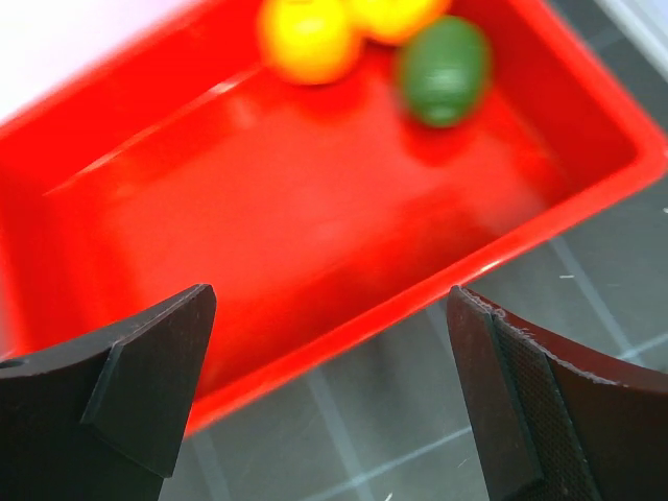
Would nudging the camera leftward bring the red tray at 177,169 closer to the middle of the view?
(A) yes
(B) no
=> (A) yes
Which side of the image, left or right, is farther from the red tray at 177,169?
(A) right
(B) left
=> (A) right
